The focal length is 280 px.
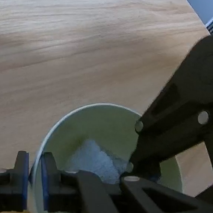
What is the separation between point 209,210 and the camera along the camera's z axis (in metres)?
0.07

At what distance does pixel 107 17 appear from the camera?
1.132 feet

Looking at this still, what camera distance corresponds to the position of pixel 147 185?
0.09m

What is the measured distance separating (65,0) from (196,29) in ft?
0.83

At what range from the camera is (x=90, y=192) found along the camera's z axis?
87 millimetres

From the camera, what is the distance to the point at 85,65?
0.29 meters

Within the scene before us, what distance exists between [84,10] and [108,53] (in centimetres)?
6.5

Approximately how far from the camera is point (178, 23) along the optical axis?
0.43m

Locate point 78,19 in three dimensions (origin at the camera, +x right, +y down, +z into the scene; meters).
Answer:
(-0.030, -0.102, 0.315)

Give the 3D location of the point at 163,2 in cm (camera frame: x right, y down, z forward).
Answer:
(10.5, -17.2, 44.5)

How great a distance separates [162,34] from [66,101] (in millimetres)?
206

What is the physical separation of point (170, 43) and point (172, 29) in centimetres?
3.9

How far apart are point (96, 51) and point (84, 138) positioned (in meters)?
0.15

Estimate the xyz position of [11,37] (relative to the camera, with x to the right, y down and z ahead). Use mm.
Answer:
(-91, -68, 254)

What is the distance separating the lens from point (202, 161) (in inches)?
12.70

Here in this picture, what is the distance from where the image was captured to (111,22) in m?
0.34

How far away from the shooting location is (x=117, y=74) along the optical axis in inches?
12.11
